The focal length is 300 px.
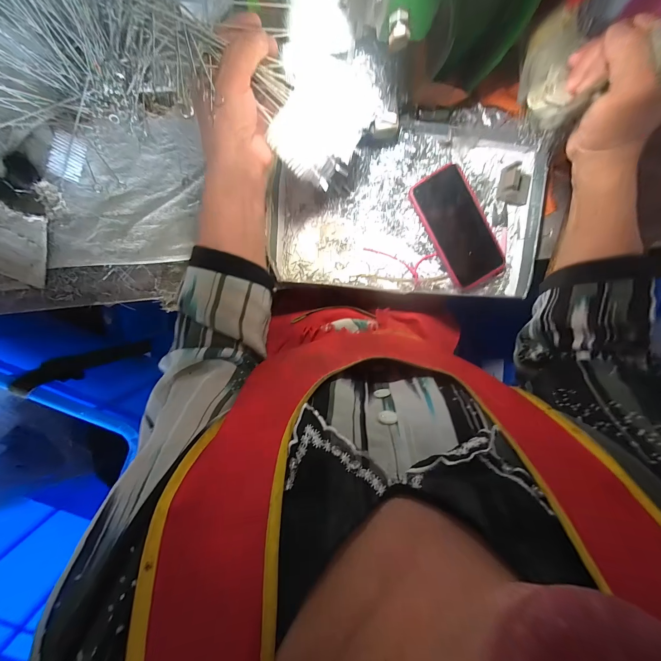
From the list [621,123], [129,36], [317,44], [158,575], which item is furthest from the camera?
[129,36]

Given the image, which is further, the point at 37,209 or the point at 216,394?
the point at 37,209

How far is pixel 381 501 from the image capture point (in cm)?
15.2

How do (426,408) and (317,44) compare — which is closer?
(426,408)

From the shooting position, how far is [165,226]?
1.309 ft

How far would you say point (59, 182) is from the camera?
384 mm

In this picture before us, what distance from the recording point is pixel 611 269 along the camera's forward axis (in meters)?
0.275

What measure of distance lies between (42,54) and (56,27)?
3.6cm

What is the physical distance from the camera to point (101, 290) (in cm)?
41.0

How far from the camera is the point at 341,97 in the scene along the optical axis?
0.330 meters

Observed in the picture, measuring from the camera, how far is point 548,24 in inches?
11.44

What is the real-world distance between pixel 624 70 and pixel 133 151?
50.3 cm

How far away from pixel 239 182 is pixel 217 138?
3.5 centimetres

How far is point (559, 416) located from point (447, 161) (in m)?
0.351

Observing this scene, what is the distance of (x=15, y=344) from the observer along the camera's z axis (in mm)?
454

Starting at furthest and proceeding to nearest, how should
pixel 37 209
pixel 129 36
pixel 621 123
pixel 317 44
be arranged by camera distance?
pixel 37 209 → pixel 129 36 → pixel 317 44 → pixel 621 123

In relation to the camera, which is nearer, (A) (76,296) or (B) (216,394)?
(B) (216,394)

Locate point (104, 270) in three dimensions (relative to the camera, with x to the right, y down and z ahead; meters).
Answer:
(-0.305, -0.081, 0.404)

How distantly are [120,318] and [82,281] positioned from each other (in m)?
0.251

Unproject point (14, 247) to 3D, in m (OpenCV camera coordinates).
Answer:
(-0.407, -0.106, 0.384)

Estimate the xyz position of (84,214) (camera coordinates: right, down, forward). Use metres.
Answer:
(-0.324, -0.152, 0.393)

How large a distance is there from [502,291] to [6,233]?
680mm

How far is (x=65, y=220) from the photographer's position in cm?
39.0
